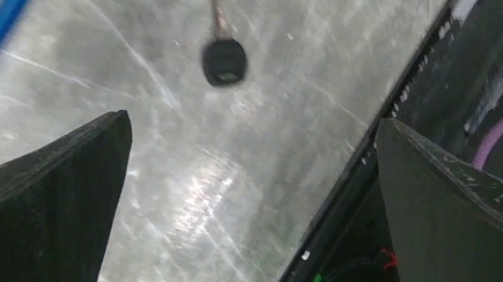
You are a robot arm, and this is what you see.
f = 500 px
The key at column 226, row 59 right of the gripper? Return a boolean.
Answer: False
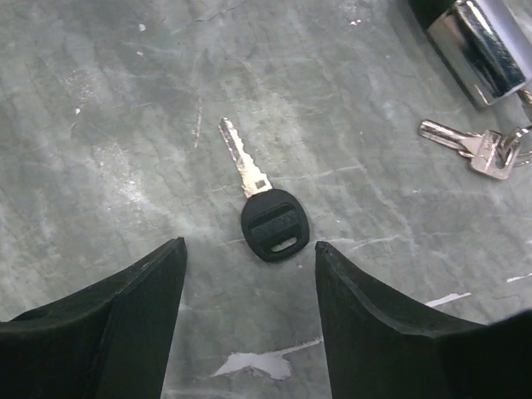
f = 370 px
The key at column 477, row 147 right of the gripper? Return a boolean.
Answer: True
